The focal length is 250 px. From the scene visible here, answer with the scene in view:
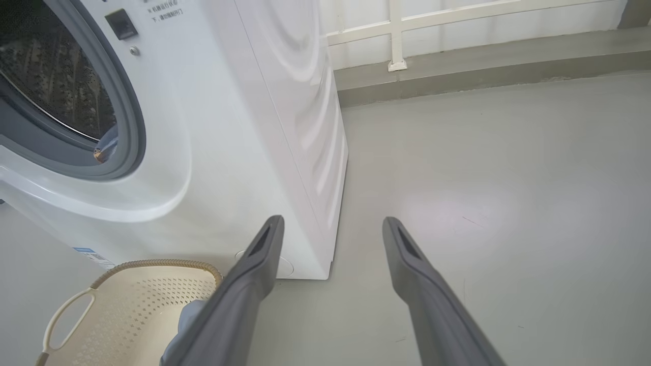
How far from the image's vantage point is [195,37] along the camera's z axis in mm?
187

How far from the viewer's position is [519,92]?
2.448 ft

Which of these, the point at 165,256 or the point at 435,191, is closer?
the point at 165,256

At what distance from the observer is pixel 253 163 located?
0.27 m

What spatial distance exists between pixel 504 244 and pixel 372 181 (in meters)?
0.30

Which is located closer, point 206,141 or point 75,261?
point 206,141

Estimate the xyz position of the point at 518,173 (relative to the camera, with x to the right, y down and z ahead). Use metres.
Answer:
(0.418, -0.017, 0.523)

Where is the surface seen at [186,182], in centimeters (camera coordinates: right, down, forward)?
(-17.2, 0.1, 31.0)

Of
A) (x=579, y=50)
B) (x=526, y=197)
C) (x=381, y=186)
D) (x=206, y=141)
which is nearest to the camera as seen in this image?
(x=206, y=141)

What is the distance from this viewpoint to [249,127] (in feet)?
0.78

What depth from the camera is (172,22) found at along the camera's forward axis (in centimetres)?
18.3

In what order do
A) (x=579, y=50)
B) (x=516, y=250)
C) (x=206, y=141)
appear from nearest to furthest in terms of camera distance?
(x=206, y=141) < (x=516, y=250) < (x=579, y=50)

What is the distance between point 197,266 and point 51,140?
0.32 m

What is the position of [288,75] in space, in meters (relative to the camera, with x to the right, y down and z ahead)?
(-0.044, -0.131, 0.308)

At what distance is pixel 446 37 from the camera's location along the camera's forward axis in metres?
0.99

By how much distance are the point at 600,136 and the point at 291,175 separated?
0.72 meters

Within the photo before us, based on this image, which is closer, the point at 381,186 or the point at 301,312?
the point at 301,312

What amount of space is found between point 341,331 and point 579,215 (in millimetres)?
461

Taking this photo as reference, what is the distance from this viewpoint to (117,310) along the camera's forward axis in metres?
0.45

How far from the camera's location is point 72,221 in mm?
442

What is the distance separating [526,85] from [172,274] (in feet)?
3.54

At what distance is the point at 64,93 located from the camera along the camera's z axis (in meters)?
0.45

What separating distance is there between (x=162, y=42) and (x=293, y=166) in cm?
17.7
